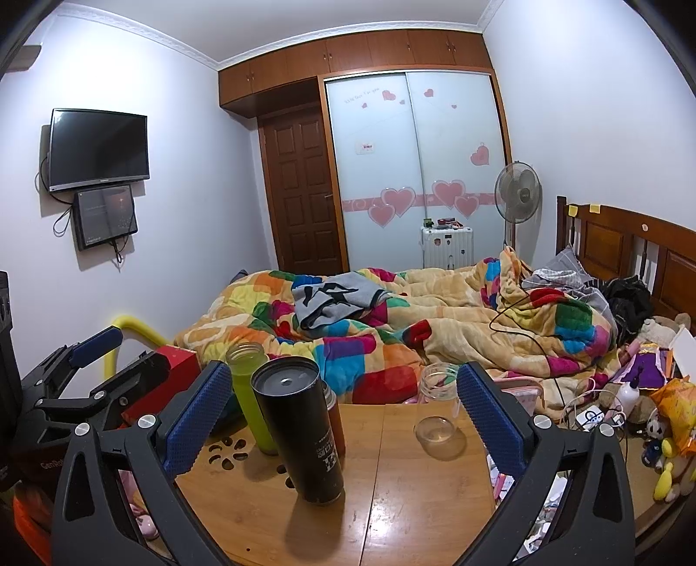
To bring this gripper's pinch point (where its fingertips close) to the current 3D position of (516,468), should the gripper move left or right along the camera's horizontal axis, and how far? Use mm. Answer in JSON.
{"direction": "right", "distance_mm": 53}

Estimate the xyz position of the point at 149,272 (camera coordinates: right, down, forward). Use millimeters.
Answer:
(-1192, -105, 1360)

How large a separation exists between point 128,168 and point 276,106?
191.2 centimetres

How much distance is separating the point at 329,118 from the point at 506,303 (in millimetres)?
1996

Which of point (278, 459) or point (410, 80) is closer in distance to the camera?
point (278, 459)

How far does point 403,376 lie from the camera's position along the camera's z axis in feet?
2.072

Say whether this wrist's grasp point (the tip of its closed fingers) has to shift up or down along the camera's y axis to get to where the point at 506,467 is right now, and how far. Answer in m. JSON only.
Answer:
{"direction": "down", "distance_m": 0.021}

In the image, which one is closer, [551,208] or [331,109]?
[551,208]

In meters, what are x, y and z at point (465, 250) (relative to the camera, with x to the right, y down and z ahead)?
(0.862, -0.270, 1.725)

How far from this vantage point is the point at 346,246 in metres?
2.341

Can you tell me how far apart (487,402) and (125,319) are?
1.625 metres

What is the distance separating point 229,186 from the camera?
2.304 meters

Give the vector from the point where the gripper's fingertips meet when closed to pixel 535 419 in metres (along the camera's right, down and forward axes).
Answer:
(0.063, 0.006, -0.066)

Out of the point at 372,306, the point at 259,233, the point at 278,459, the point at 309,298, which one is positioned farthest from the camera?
the point at 259,233

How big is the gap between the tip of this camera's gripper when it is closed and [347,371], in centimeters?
54.9

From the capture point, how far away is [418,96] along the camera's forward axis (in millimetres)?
1767

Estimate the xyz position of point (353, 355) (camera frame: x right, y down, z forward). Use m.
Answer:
(0.030, 0.171, 0.678)

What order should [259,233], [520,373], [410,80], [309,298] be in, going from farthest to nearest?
[259,233]
[410,80]
[309,298]
[520,373]

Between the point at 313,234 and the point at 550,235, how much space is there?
234.9cm

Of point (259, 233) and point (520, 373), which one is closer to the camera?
point (520, 373)

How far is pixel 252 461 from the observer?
0.345 meters

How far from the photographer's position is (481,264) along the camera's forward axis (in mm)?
1029

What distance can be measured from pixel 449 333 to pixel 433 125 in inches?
76.38

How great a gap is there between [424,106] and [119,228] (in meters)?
2.357

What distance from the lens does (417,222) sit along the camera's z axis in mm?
2169

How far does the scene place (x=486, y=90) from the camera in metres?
1.607

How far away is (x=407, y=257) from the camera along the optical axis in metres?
2.285
